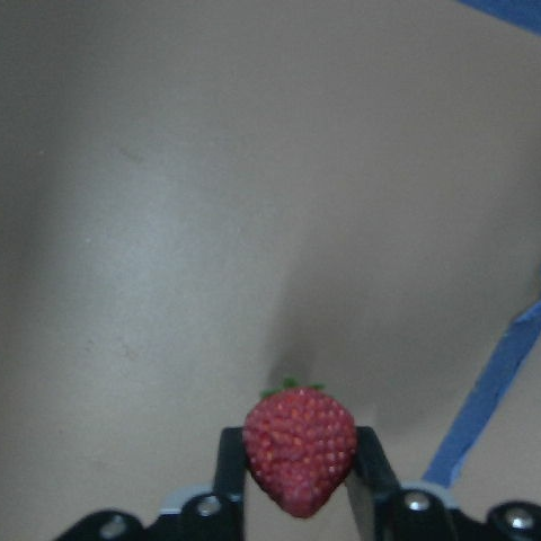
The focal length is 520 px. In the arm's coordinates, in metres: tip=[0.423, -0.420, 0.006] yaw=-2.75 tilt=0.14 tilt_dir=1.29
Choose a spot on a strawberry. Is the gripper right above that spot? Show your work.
Strawberry: at (299, 434)
Spot straight below the gripper: (297, 460)
Gap right in the picture: about 0.002 m
Gap up in the picture: about 0.022 m
Picture right, in the arm's axes = (cos(yaw), sin(yaw)) = (cos(-2.75), sin(-2.75)) = (-0.924, -0.382)
Picture up, in the arm's axes = (-sin(yaw), cos(yaw)) = (0.382, -0.924)
Move = gap right * picture right + gap up * picture up = 0.002 * (-0.924, -0.382) + 0.022 * (0.382, -0.924) = (0.007, -0.021) m
Goal = tip + move = (0.423, -0.420) + (0.007, -0.021) = (0.430, -0.441) m
Distance to move = sqrt(0.007^2 + (-0.021)^2) = 0.022 m
Lined up (within 0.02 m)? 0.022 >= 0.02, so no
